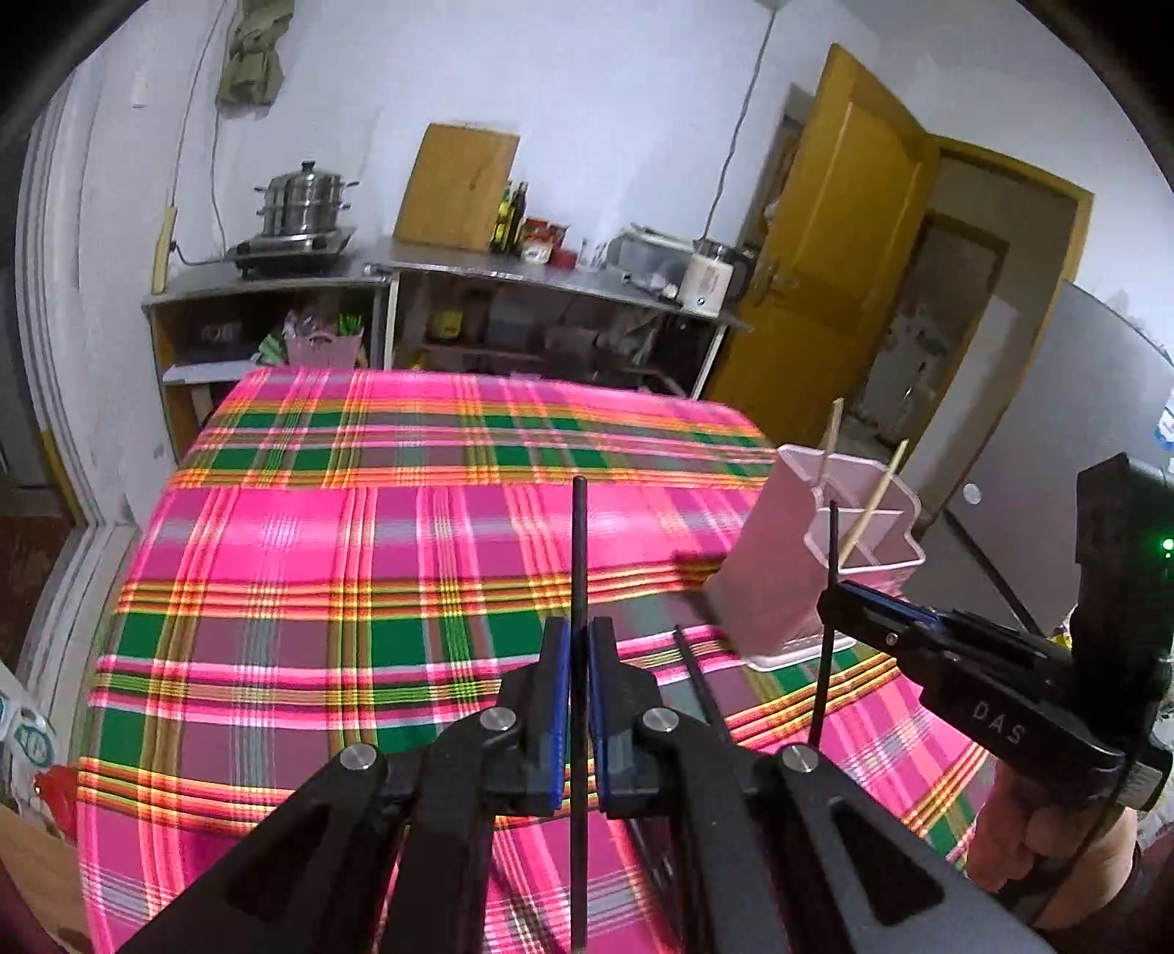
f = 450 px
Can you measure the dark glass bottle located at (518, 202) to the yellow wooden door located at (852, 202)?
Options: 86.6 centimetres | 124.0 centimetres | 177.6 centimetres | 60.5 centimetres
124.0 centimetres
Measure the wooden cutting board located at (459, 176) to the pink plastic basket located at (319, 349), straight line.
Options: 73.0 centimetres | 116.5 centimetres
73.0 centimetres
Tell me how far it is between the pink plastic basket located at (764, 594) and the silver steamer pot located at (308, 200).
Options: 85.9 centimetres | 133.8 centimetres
133.8 centimetres
